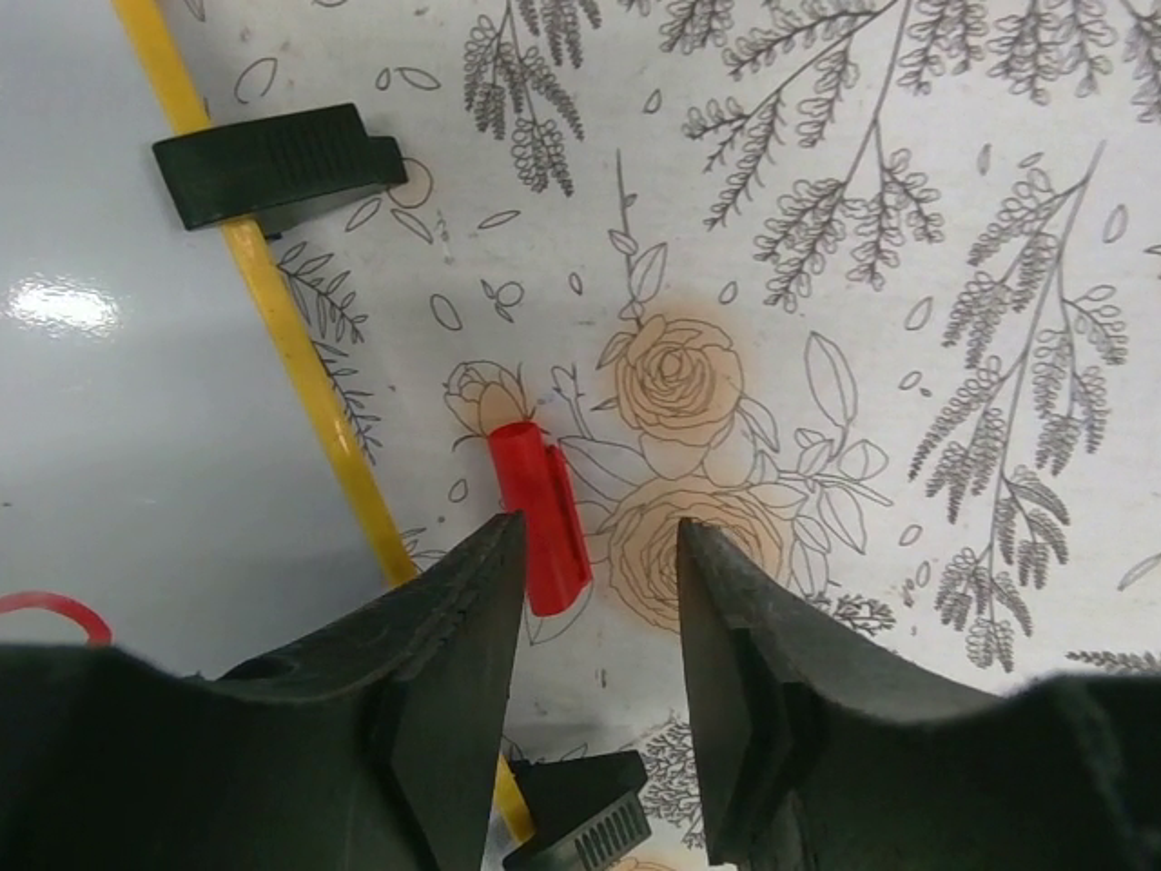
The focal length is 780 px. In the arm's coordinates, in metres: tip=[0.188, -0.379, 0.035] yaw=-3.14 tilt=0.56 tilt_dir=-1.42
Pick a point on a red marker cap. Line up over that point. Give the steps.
Red marker cap: pixel (530, 463)
Spot straight below the gripper: (605, 498)
Gap right in the image ≈ -0.015 m
Gap up in the image ≈ 0.010 m
Image right, in the arm's axes = (cos(yaw), sin(yaw)) = (cos(-3.14), sin(-3.14)) = (-1.000, -0.002)
Image up, in the arm's axes = (-sin(yaw), cos(yaw)) = (0.002, -1.000)
Move = gap right × image right + gap up × image up = -0.015 × (-1.000, -0.002) + 0.010 × (0.002, -1.000) = (0.015, -0.010) m
Target = tip + move = (0.188, -0.379) + (0.015, -0.010) = (0.203, -0.389) m
Distance to move = √(0.015² + (-0.010)²) = 0.018 m
Lined up before moving (within 0.02 m)? 0.018 < 0.02, so yes
